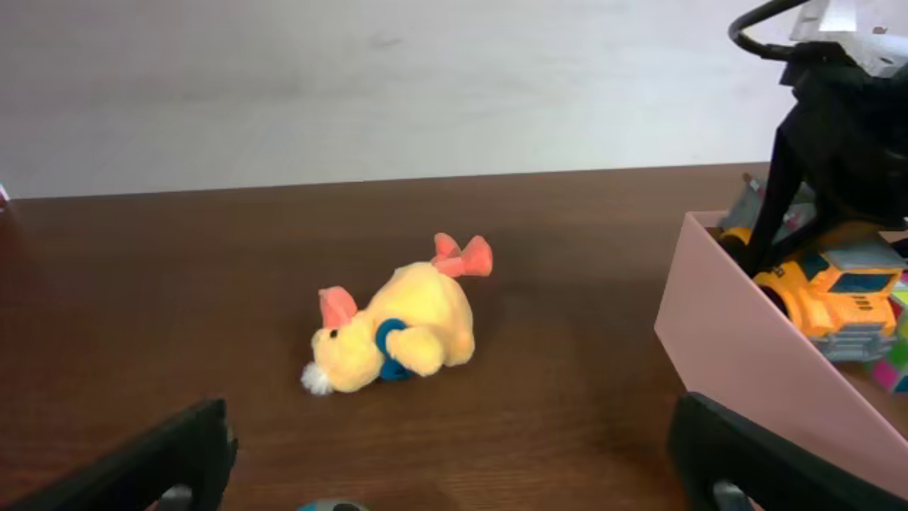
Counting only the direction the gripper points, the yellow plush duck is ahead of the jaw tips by 17 centimeters.
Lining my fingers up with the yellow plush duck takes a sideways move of 4 centimeters left.
